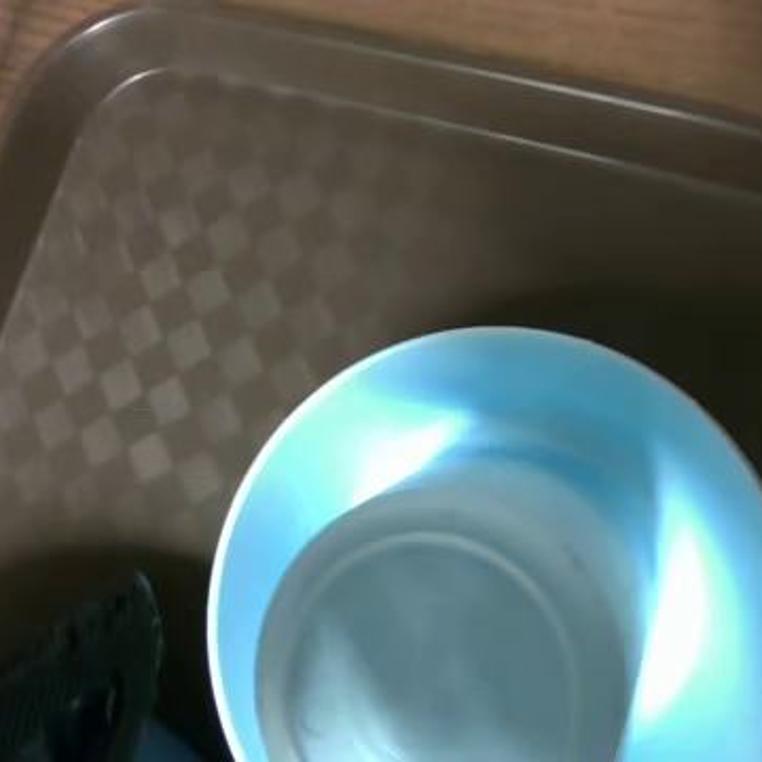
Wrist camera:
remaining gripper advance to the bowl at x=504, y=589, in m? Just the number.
0.007
